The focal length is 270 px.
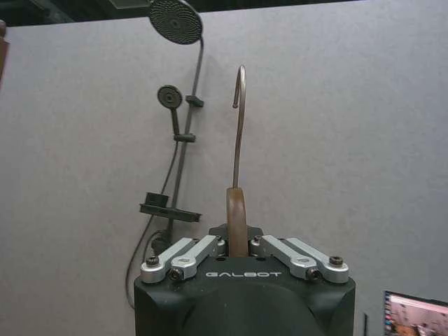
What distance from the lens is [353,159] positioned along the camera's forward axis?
114.7cm

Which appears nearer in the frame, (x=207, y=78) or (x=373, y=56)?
(x=373, y=56)

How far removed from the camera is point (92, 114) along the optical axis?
158.9cm

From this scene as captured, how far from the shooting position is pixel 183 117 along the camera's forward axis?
55.07 inches

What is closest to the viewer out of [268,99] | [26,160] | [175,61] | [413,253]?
[413,253]

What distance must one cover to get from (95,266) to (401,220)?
1.441 meters

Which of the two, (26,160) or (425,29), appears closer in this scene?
(425,29)

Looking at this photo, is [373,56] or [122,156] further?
[122,156]

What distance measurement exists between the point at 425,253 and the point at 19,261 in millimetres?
2052

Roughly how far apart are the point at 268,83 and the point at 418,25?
2.131ft

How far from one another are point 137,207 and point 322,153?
3.062 ft

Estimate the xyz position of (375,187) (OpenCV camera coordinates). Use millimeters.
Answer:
(624, 74, 1108)

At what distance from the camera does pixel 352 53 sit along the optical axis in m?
1.206

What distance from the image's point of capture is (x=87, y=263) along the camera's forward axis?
57.21 inches

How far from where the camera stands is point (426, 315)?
33.22 inches

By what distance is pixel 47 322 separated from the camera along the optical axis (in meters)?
1.476

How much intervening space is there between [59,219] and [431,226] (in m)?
1.801

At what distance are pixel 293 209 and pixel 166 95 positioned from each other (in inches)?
29.33

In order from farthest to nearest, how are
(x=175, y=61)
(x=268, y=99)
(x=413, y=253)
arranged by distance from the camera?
1. (x=175, y=61)
2. (x=268, y=99)
3. (x=413, y=253)

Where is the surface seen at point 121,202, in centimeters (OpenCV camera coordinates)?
(-52.4, 17.3, 144.4)

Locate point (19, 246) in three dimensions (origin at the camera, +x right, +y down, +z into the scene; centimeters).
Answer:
(-119.5, 45.8, 161.9)

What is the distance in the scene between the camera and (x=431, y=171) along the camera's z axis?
1061 mm

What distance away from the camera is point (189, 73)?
56.53 inches
